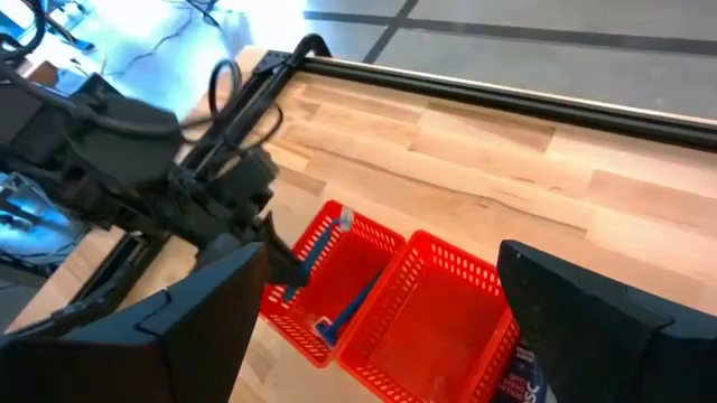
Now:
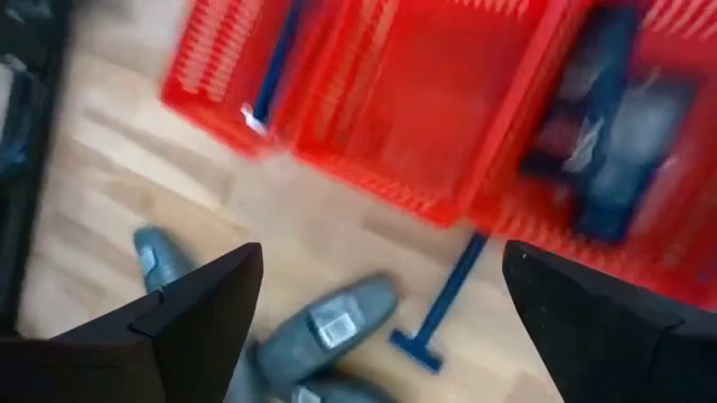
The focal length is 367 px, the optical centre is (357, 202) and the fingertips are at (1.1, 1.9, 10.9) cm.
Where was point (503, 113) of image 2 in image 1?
[484, 356]
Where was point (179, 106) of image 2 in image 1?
[269, 313]
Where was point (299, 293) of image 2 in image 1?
out of view
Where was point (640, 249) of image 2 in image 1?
out of view
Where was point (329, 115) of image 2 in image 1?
[367, 334]
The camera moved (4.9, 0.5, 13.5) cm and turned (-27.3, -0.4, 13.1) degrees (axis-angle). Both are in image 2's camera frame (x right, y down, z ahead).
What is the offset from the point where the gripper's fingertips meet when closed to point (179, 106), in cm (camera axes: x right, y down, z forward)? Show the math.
Match in image 1: (269, 313)
Lens distortion: small
Without the rotation = (269, 313) rotated by (27.3, 0.4, -13.1) degrees = (282, 152)
Disparity in x = 282 - 179 = 103 px
Pixels from centre = 282 - 357 = -75 px
Depth = (focal length * move right - pixels from centre * move ahead) / disparity = (367 * 4.9 - (-75) * 13.5) / 103 = (1798.3 - (-1012.5)) / 103 = 2810.8 / 103 = 27.3 cm
Right of the camera = (x - centre x) * depth / focal length = (179 - 357) * 27.3 / 367 = -13.2 cm
Down from the camera = (y - centre y) * depth / focal length = (106 - 202) * 27.3 / 367 = -7.1 cm
Offset = (right, down, depth) - fingertips = (-13.2, -7.1, 27.3) - (1.1, 1.9, 10.9) = (-14.3, -9.0, 16.4) cm
Between the fingers? no
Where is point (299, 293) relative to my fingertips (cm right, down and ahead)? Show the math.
Match in image 1: out of view, so can't triangulate
Depth by eye: about 29.9 cm
Right of the camera = (x - centre x) * depth / focal length = (299 - 357) * 29.9 / 367 = -4.7 cm
Down from the camera = (y - centre y) * depth / focal length = (293 - 202) * 29.9 / 367 = 7.4 cm
Offset = (right, down, depth) - fingertips = (-4.7, 7.4, 29.9) - (1.1, 1.9, 10.9) = (-5.8, 5.5, 19.0) cm
Between the fingers? no
